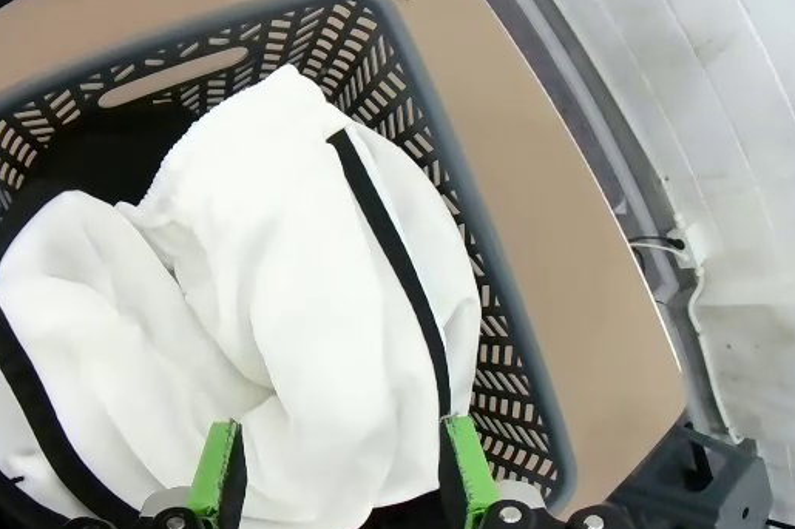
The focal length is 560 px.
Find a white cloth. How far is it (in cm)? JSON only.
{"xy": [240, 296], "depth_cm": 20.6}
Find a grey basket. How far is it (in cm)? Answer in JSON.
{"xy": [338, 31], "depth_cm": 28.9}
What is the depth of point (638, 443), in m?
0.434
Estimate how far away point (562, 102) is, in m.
1.483
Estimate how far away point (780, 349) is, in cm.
122.0
